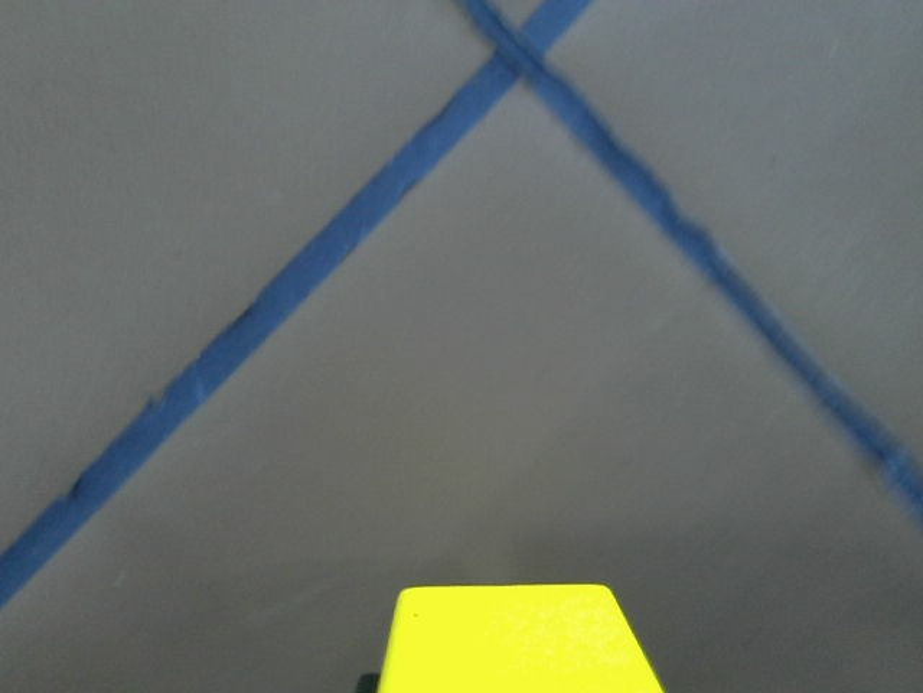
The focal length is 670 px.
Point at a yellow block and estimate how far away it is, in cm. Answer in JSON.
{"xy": [492, 638], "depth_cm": 13.7}
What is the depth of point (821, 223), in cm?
19.9
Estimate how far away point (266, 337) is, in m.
0.18
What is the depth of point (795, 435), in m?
0.20
